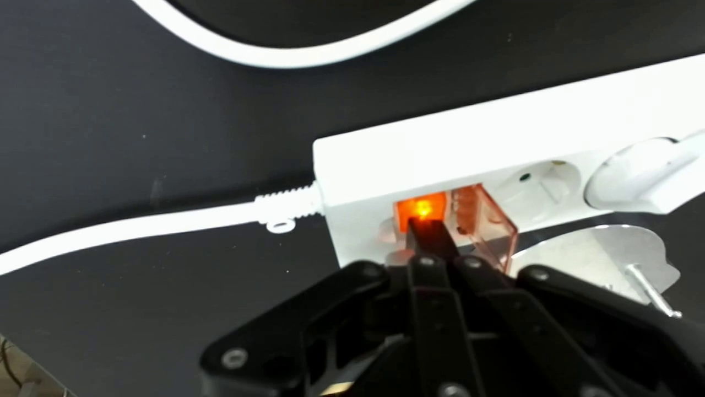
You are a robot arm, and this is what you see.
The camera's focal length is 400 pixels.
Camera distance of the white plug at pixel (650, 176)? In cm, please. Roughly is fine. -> 16 cm.
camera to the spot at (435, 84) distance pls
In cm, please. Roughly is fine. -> 17 cm.
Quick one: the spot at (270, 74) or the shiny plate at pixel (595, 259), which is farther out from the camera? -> The shiny plate at pixel (595, 259).
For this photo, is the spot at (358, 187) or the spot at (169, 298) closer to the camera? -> The spot at (358, 187).
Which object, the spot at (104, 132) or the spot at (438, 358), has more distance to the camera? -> The spot at (104, 132).
